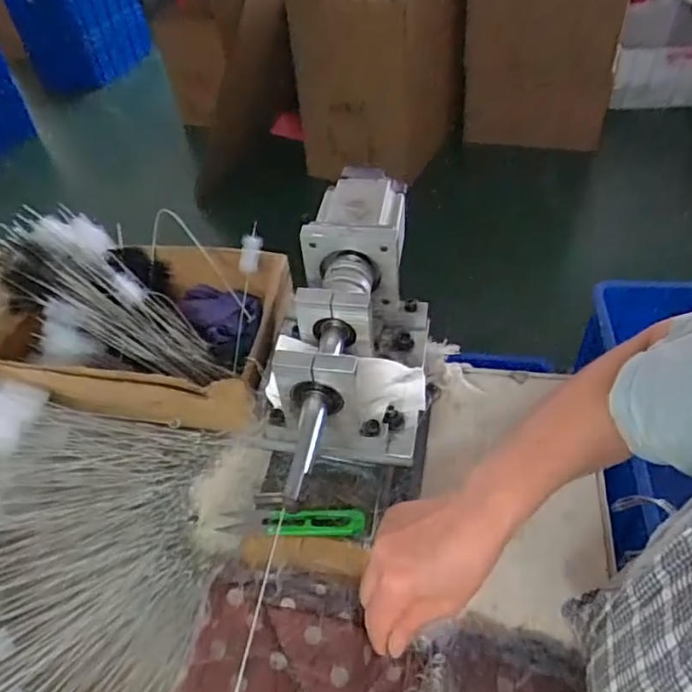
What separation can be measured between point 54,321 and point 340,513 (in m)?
0.366

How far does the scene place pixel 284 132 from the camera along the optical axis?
8.572ft

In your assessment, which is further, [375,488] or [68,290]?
[68,290]

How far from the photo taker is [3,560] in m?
0.462

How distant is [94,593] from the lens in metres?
0.454

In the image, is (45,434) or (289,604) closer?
(289,604)

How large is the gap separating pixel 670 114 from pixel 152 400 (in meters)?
2.479

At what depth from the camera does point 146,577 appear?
47.3 centimetres

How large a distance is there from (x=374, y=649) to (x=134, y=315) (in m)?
0.400

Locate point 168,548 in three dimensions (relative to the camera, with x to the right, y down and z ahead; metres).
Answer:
(-0.153, 0.175, 0.495)

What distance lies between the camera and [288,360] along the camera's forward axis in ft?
1.358

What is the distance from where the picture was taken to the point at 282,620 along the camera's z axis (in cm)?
40.1

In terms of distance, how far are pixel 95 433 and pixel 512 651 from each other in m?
0.406

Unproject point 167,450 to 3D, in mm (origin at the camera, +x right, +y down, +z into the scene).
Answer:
(-173, 101, 554)

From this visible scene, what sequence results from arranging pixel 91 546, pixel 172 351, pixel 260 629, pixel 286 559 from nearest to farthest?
pixel 260 629 < pixel 286 559 < pixel 91 546 < pixel 172 351

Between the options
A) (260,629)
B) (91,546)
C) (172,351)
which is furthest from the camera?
(172,351)

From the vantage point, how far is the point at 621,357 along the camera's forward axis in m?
0.422

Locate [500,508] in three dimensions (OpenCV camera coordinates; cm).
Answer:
(10.2, 10.8, 38.0)

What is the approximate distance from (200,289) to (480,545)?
0.446 metres

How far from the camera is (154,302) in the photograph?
24.10 inches

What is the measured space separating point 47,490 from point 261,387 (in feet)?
0.683

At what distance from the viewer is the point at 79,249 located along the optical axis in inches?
24.20

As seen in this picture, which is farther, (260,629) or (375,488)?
(375,488)
